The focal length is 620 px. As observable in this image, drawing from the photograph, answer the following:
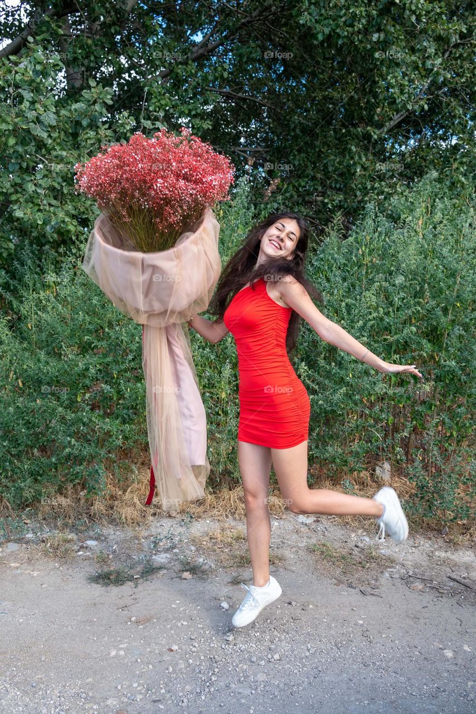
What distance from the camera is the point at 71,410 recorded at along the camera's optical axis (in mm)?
4566

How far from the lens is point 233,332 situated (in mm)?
3186

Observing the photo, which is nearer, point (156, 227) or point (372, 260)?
point (156, 227)

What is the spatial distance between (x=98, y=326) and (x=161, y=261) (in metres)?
2.19

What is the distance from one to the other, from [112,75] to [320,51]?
2516mm

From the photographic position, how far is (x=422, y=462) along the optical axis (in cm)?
495

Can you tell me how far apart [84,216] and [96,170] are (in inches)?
131

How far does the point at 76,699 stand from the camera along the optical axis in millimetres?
2758

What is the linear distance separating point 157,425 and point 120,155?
4.34 ft

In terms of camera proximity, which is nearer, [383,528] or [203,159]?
[203,159]

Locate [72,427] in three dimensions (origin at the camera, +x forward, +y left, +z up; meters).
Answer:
(4.42, 1.19, -0.51)

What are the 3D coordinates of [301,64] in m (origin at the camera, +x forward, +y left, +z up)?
(8.19, -0.85, 3.88)

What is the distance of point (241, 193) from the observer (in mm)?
5656

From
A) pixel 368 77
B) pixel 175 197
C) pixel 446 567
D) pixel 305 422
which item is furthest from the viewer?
pixel 368 77

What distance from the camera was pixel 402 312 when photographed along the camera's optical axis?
15.3 ft

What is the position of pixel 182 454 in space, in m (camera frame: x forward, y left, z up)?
(3.20, 0.29, -0.51)

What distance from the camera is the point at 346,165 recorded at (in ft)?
24.5

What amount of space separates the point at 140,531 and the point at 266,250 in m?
2.39

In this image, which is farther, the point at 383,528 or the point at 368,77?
the point at 368,77

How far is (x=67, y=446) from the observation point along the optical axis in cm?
437

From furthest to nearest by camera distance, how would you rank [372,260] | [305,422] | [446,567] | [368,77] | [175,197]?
[368,77] > [372,260] > [446,567] > [305,422] > [175,197]

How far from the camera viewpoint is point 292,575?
392 centimetres

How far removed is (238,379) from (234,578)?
169cm
